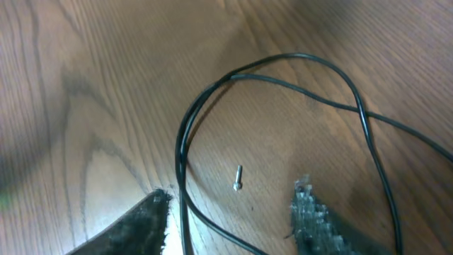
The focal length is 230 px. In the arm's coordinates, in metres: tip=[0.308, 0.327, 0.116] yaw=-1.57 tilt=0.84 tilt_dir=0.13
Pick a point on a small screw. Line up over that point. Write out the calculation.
Small screw: pixel (238, 183)
Spot straight below the gripper: (243, 217)
Offset right in the image ≈ -0.003 m
Offset up in the image ≈ 0.029 m
Image right, in the arm's axes = (cos(yaw), sin(yaw)) = (cos(-1.57), sin(-1.57)) = (0.001, -1.000)
Image up, in the arm's axes = (-sin(yaw), cos(yaw)) = (1.000, 0.001)
Move = offset right · image right + offset up · image up = -0.003 · (0.001, -1.000) + 0.029 · (1.000, 0.001) = (0.029, 0.003) m
Goal = tip + move = (0.308, 0.327) + (0.029, 0.003) = (0.337, 0.330) m
Distance to move = √(0.029² + 0.003²) = 0.029 m
Lined up before the move (within 0.02 m)? 0.029 ≥ 0.02, so no
